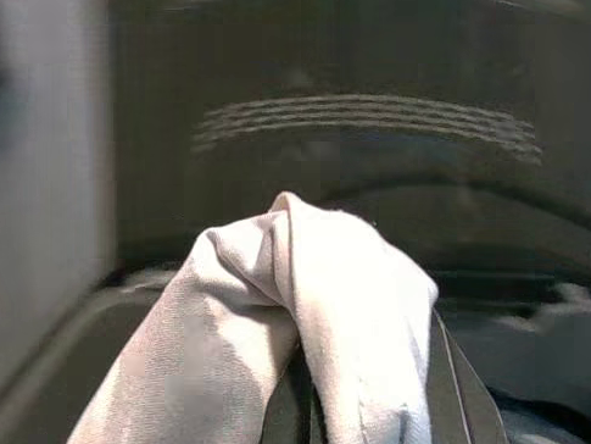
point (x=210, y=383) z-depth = 0.092 meters.
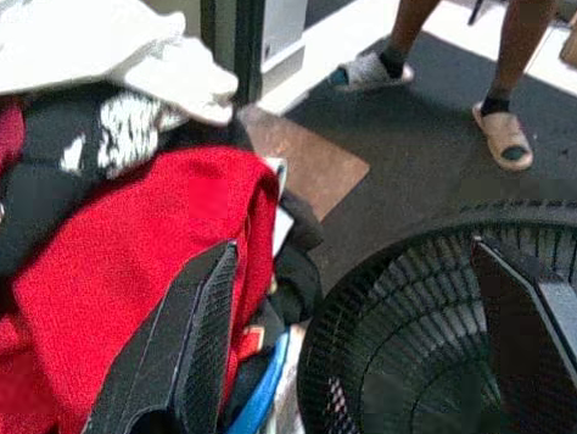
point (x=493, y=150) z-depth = 1.131 meters.
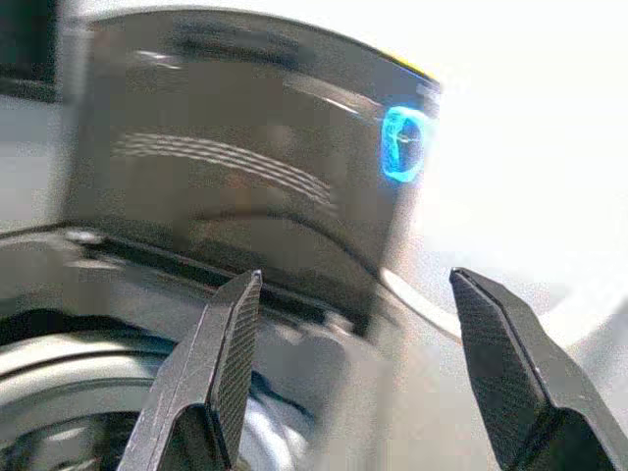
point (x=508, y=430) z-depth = 0.078 meters.
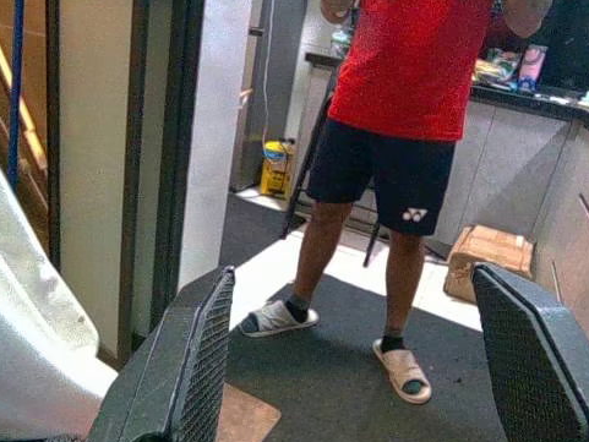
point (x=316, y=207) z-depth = 1.312 meters.
